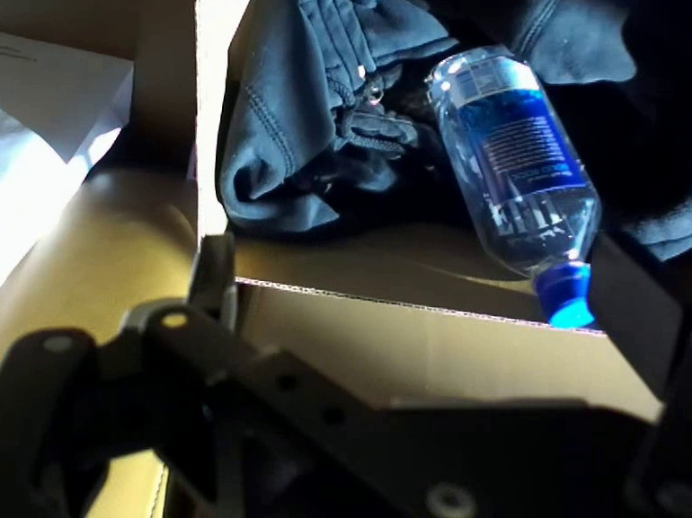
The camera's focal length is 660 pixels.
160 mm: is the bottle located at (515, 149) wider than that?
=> Nope.
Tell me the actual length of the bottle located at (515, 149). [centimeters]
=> 18.2 cm.
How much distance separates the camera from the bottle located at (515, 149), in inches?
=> 14.5 in.
